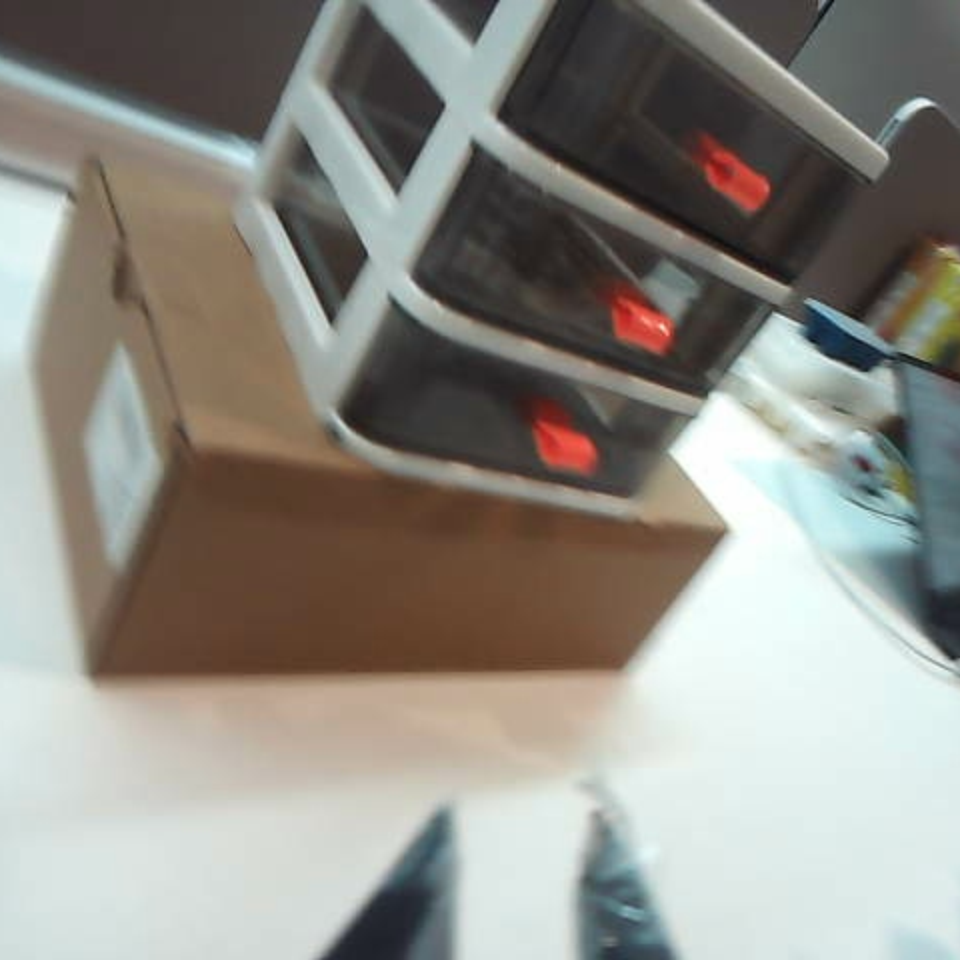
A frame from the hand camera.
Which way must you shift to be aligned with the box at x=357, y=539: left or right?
Left.
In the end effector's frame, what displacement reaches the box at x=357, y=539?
Left 7.6 cm, down 8.0 cm, forward 18.4 cm.
